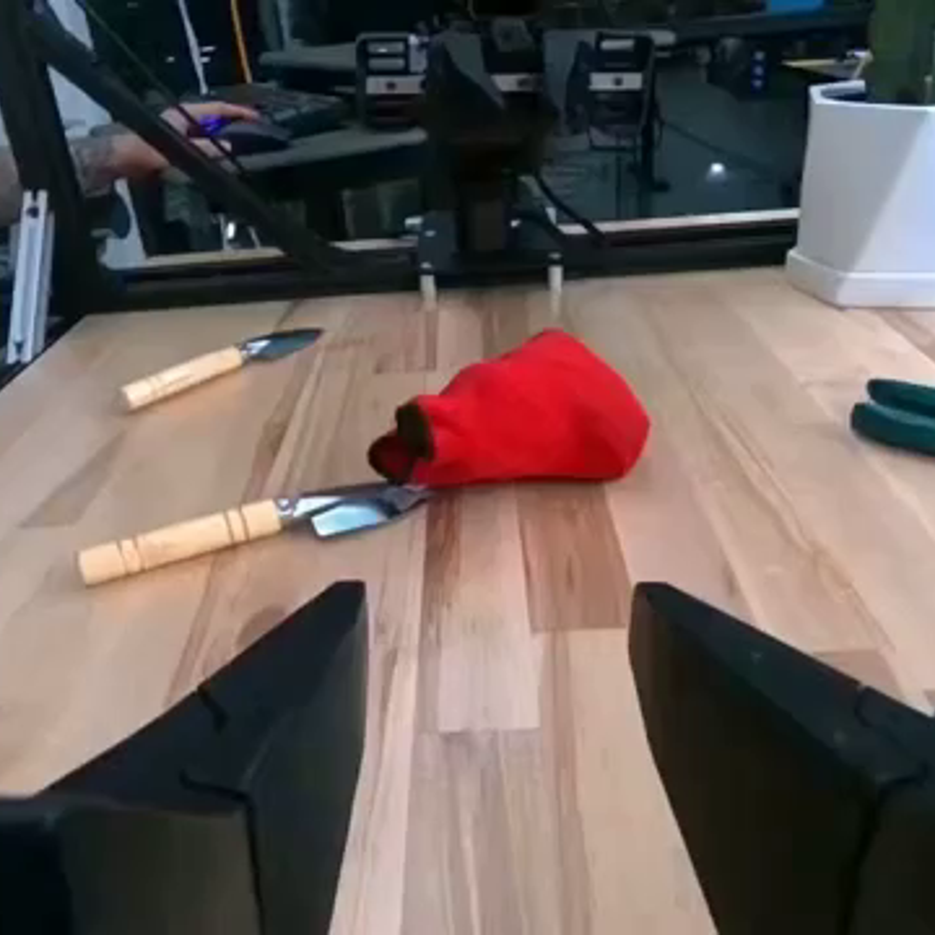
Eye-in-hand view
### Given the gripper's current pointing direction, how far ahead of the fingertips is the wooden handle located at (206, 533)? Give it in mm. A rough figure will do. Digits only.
263

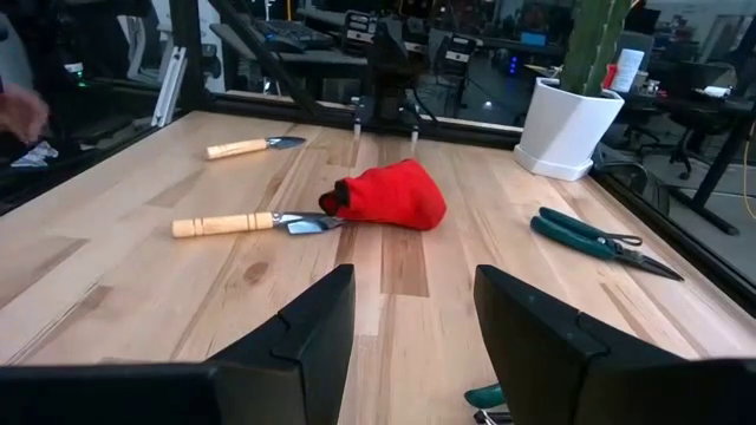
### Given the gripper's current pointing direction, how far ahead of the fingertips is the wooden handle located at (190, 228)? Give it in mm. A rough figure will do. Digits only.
238

